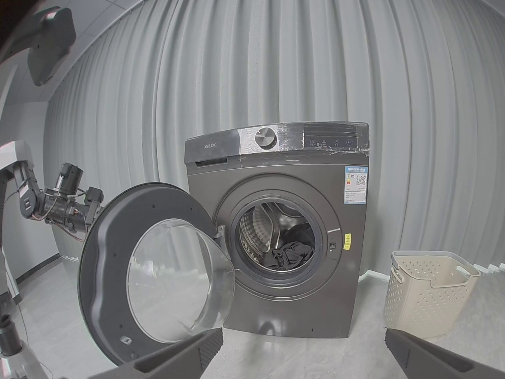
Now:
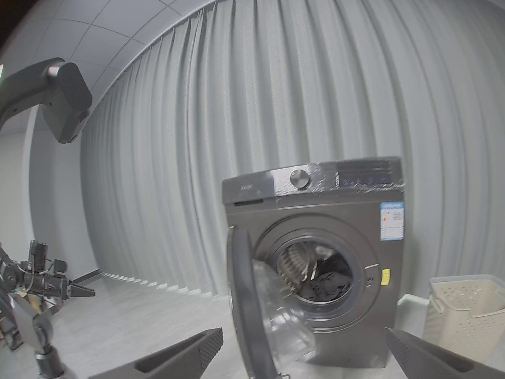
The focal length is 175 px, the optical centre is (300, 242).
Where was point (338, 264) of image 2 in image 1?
[302, 234]
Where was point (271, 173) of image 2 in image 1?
[237, 131]
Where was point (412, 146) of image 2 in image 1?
[382, 126]
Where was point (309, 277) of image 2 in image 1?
[272, 247]
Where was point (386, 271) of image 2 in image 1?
[348, 236]
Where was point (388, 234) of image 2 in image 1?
[351, 198]
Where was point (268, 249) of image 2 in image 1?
[229, 211]
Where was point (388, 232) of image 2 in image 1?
[351, 196]
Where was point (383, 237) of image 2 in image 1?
[346, 200]
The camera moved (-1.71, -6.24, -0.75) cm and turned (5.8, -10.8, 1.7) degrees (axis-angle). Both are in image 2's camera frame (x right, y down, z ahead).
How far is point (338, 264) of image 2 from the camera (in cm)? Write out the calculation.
In image 1: (302, 234)
Lens distortion: small
Without the rotation = (302, 234) rotated by (-5.8, 10.8, -1.7) degrees = (336, 251)
Disparity in y = 251 - 264 = -13 px
Pixels from centre = 251 - 242 = 9 px
Depth = (focal length * move down - pixels from centre * move ahead) / disparity = (175 * (-6.24) - 9 * (-0.75)) / (-13) = (-1092 - (-6.75)) / (-13) = -1085.25 / (-13) = 83.5 cm
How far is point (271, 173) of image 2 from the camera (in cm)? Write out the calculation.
In image 1: (237, 131)
Lens distortion: too large to triangulate
Estimated depth: about 51.7 cm
